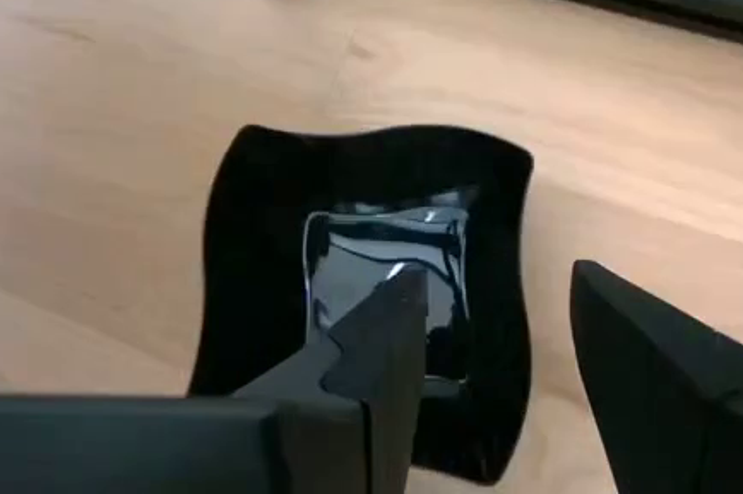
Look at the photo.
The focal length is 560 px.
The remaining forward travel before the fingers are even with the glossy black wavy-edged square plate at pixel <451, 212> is 0.06 metres.
